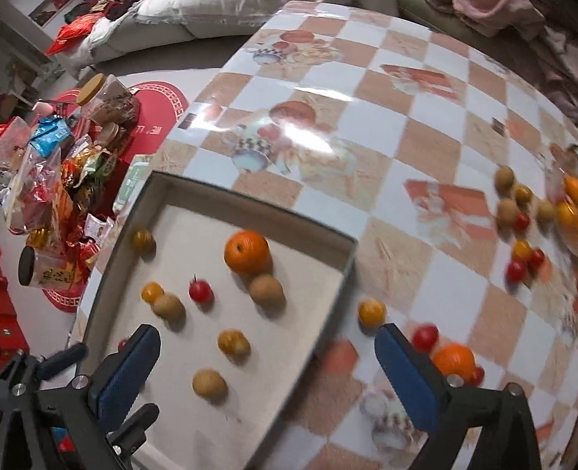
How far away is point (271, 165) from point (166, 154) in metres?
0.14

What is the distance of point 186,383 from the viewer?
0.19m

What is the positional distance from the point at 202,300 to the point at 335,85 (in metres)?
0.27

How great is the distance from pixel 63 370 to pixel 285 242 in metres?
0.23

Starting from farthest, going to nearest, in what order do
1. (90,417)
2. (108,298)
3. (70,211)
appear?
(70,211), (108,298), (90,417)

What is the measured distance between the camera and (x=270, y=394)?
181 mm

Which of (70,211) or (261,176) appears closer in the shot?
(261,176)

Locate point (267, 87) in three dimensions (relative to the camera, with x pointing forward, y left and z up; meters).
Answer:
(0.275, 0.022, 0.180)

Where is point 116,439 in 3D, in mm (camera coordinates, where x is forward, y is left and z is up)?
(90, 101, -122)

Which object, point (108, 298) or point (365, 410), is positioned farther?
point (108, 298)

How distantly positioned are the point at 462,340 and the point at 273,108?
29.9 centimetres

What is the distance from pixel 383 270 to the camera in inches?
7.83

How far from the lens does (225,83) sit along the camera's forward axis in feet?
0.95

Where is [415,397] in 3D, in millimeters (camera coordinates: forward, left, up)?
(69, -46, -55)

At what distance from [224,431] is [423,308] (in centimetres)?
20.4

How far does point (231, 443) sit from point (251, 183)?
24.7 cm

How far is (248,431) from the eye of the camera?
0.565ft

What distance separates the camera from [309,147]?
24.0cm

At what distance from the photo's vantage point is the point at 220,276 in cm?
21.7

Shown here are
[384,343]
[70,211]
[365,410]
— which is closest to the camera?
[384,343]

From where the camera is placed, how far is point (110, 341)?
0.710 ft

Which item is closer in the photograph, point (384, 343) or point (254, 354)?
point (384, 343)

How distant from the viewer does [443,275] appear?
188 mm
